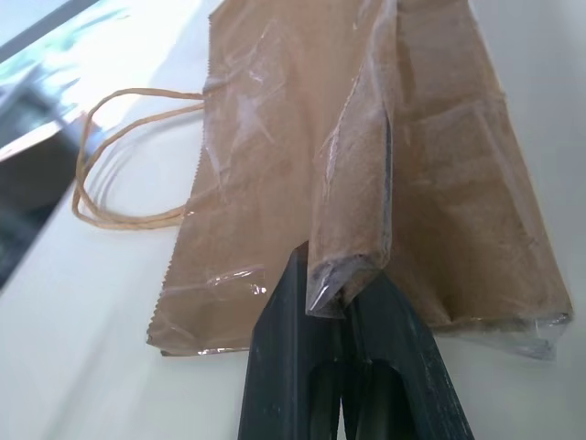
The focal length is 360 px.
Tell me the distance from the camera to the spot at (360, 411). About 2.5 in.
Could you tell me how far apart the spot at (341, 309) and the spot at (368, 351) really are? They're about 0.3 in apart.
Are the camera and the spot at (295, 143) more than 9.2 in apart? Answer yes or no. No.
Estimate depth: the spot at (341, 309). Somewhere near 2.6 in.
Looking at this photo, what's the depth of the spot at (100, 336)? Close to 6.4 in.
